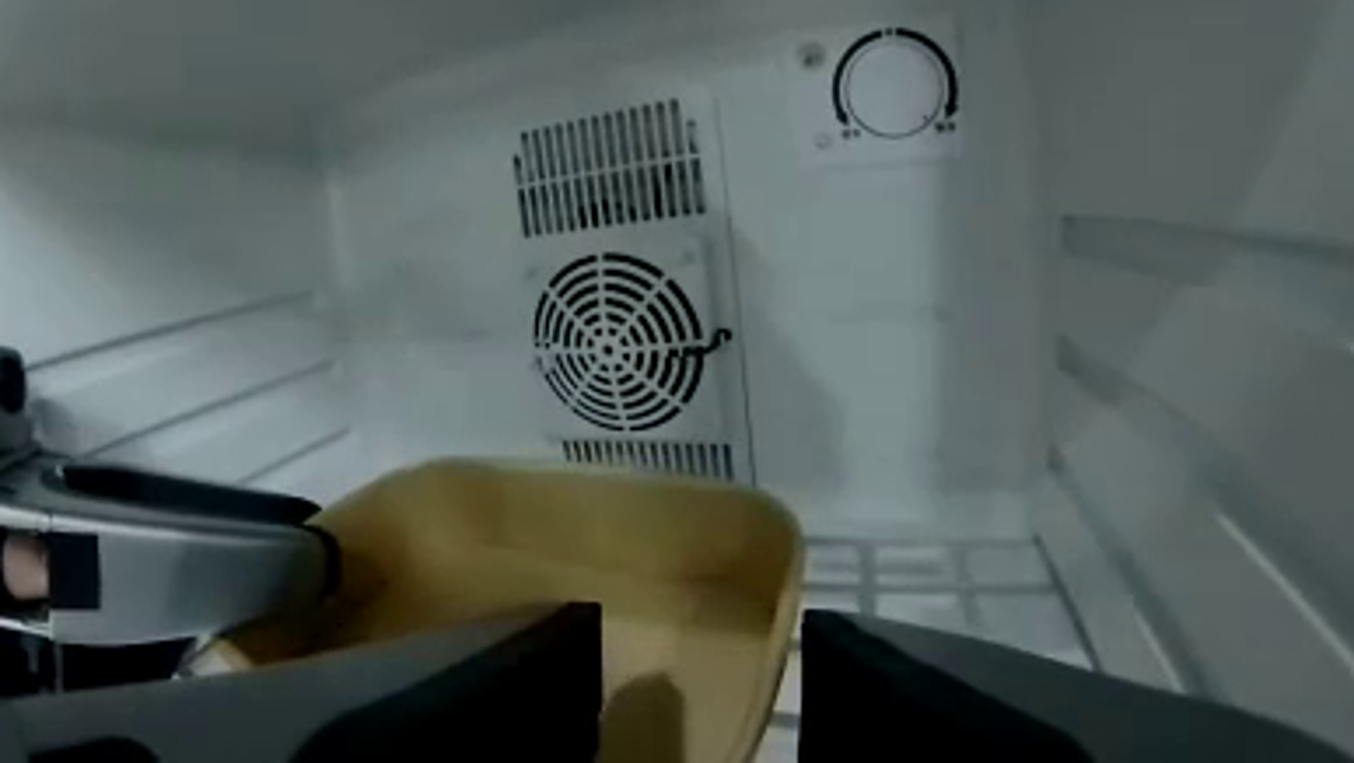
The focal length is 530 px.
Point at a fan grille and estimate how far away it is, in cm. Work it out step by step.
Position in the image: (624, 334)
Endpoints: (553, 275), (684, 406)
Span in the image = √((684 − 553)² + (406 − 275)²) = 185 px
Actual span ≈ 8.1 cm
Distance = focal length × actual span / span in the image = 530 × 8.1 / 185 = 23.2 cm
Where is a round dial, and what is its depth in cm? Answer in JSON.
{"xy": [897, 89], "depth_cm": 17.6}
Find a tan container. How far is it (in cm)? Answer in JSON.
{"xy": [621, 600], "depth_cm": 14.8}
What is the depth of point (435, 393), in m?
0.277
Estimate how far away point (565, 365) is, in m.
0.235
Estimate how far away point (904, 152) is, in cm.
18.1
